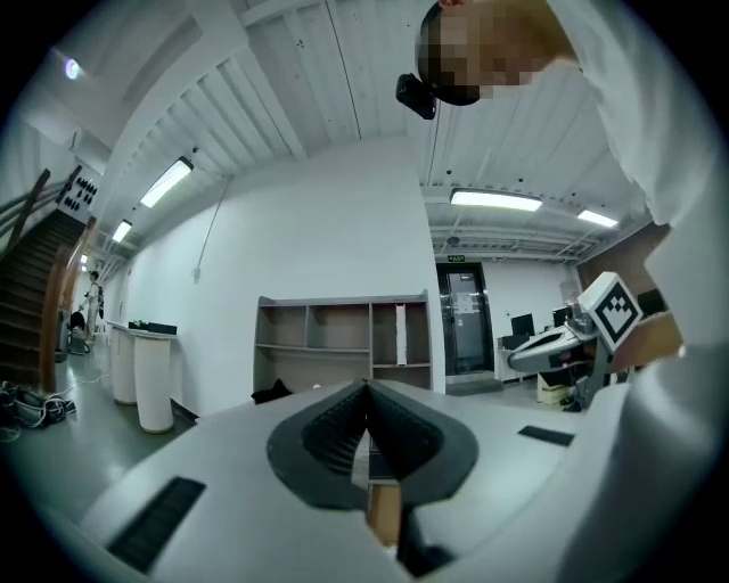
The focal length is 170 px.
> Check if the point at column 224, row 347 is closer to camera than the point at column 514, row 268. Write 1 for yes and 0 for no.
1
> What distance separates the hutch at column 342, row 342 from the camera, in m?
0.88 meters.
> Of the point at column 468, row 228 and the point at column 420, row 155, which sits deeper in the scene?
The point at column 468, row 228.
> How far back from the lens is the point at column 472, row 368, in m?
3.06 meters.
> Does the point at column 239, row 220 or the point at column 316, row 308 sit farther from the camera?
The point at column 239, row 220.
